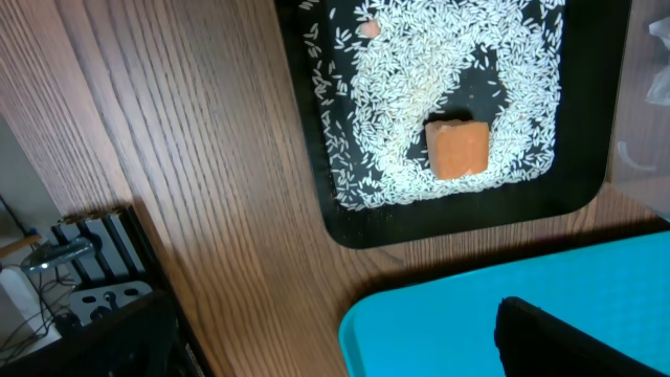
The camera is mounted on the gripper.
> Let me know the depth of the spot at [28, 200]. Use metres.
1.020 m
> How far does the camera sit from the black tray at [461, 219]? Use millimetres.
261 mm
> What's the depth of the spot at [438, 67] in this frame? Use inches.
8.8 in
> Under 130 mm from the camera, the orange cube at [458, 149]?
No
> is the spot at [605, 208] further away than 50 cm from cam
No
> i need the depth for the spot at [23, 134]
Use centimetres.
23.8 cm
